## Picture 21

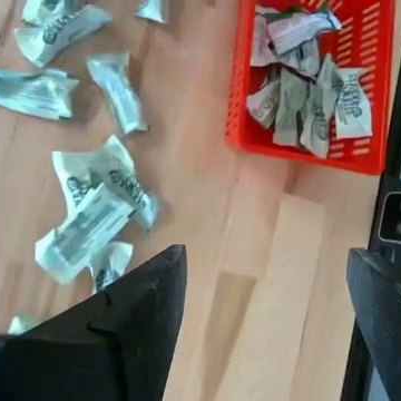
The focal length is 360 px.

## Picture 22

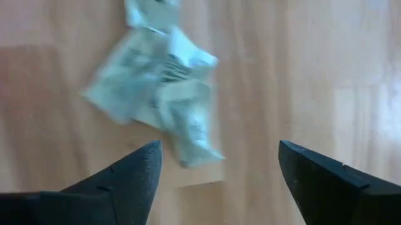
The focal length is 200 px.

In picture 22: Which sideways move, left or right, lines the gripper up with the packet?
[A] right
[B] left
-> [B] left
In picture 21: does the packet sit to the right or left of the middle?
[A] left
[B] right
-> [A] left
